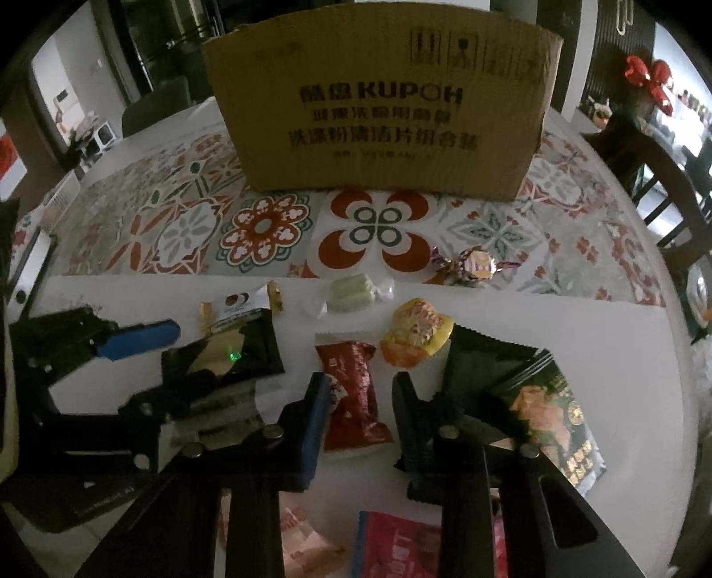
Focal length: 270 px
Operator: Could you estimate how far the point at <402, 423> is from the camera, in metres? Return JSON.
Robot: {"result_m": 0.09}
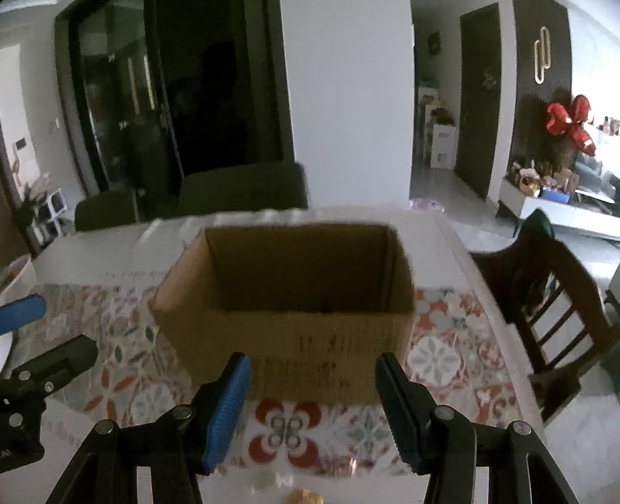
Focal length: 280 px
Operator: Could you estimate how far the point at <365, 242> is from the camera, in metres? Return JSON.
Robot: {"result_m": 0.32}
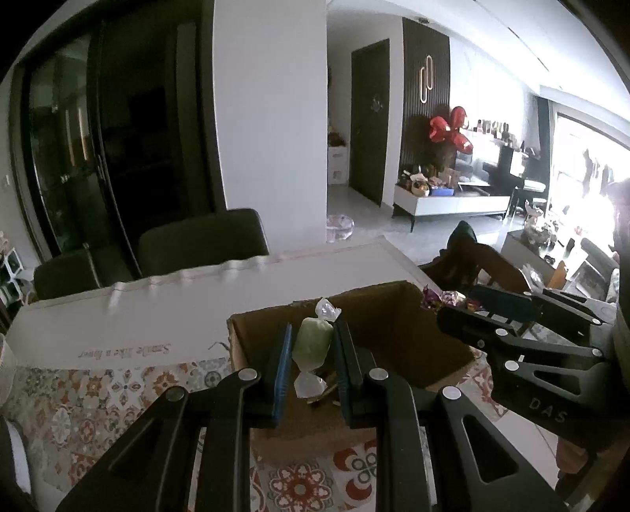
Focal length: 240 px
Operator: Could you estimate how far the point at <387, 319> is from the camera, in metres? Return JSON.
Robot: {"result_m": 0.33}
